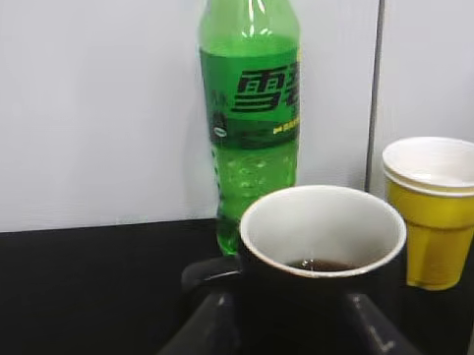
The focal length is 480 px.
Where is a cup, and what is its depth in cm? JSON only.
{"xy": [448, 212], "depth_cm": 28.1}
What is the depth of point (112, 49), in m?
0.324
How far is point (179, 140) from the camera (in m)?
0.362
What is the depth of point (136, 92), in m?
0.340
